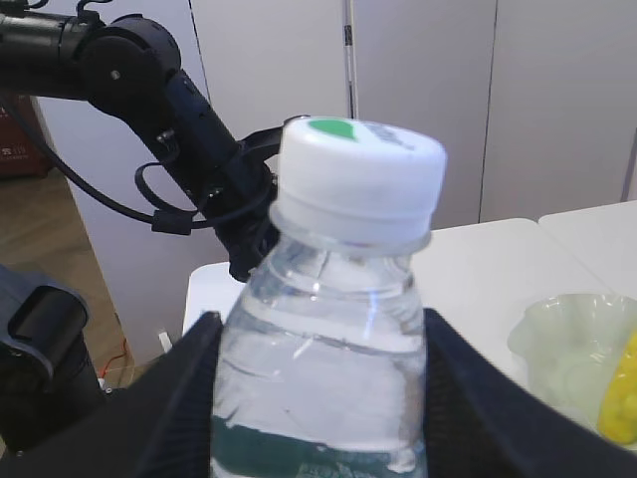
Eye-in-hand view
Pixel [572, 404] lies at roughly 54.0 centimeters from the camera.
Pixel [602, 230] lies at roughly 86.2 centimeters from the camera.
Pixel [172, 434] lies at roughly 7.5 centimeters from the camera.
